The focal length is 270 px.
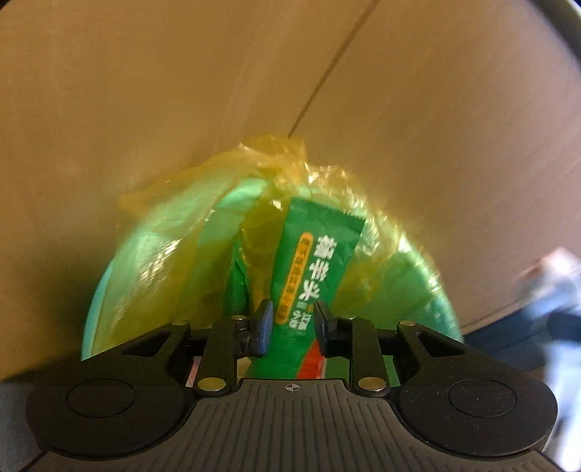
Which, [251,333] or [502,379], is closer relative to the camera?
[502,379]

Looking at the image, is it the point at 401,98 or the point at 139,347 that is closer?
the point at 139,347

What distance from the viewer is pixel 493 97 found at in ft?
0.493

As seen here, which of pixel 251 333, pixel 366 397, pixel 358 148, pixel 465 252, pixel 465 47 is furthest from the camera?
pixel 465 252

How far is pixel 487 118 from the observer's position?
165mm

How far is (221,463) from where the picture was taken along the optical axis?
3.6 centimetres

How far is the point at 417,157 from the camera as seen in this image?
21.7 cm

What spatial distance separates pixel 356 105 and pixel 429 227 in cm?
15.1

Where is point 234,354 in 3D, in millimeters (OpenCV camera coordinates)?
(-18, 36, 78)

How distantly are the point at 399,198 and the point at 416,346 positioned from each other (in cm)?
20.8

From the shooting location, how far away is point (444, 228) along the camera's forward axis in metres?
0.260

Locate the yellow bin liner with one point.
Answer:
(203,218)

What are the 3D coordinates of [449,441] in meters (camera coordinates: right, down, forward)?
(0.032, 0.041, 0.036)

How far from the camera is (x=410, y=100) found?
0.596ft

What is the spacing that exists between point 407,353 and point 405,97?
191mm

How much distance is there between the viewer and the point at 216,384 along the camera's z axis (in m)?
0.060

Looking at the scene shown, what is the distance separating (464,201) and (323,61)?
7.29 inches

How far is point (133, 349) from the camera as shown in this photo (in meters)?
0.072
